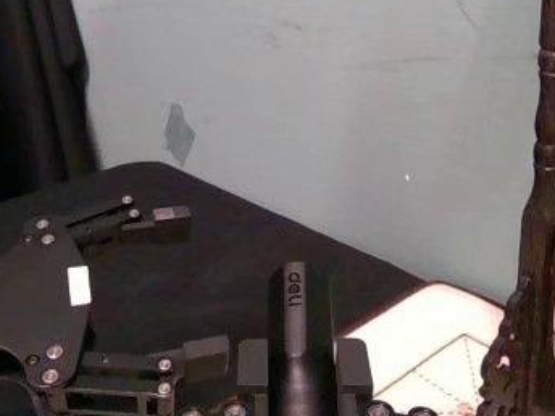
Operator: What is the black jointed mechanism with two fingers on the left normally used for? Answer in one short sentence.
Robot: It is used to grasp and hold objects.
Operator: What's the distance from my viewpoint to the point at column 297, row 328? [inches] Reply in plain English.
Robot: Maybe 6.5 inches.
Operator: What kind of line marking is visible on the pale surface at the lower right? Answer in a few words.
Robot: Thin dashed lines
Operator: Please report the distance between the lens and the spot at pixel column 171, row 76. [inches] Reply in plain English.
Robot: I'd estimate 28.2 inches.
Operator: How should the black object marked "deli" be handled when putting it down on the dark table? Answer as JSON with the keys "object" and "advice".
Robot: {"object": "black object marked deli", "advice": "Keep a steady hold, lower it slowly onto a clear part of the table, and let go only once it is resting stably."}
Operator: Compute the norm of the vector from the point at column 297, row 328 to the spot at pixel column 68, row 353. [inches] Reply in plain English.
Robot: Around 4.9 inches, point to point.
